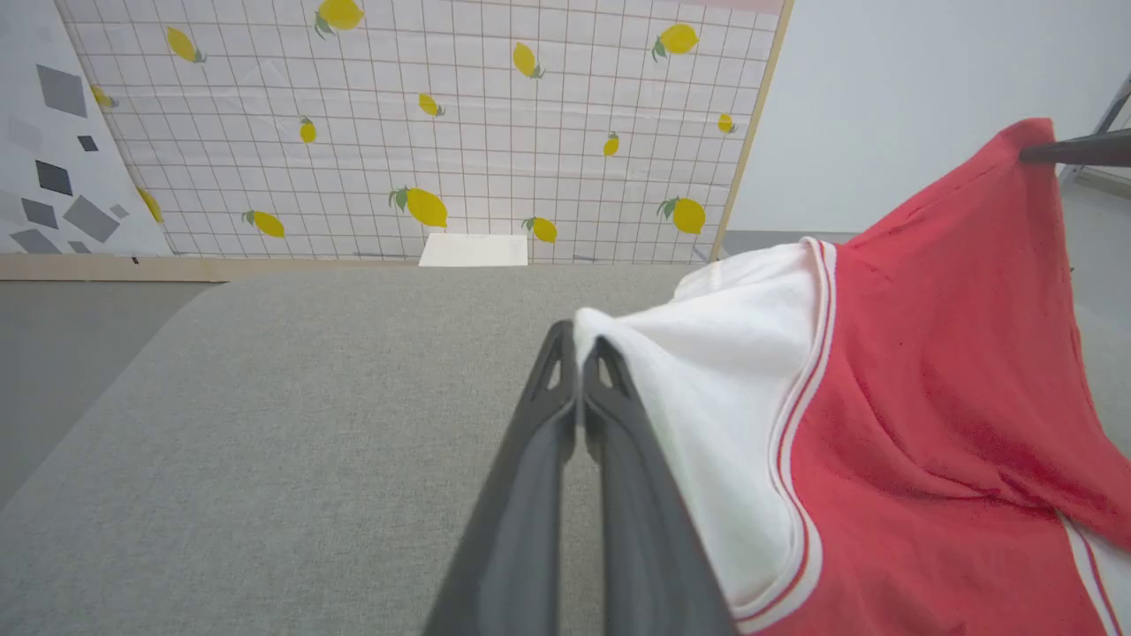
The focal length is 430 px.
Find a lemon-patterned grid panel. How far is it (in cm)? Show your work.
Pixel: (442, 124)
Edges: (110, 132), (747, 132)
Apparent size = 747 - 110 = 637 px
True size ~ 126.5 cm
Depth = focal length * true size / apparent size = 430 * 126.5 / 637 = 85.4 cm
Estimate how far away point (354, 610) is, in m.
0.21
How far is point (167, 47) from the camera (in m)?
0.71
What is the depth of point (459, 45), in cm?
76.1
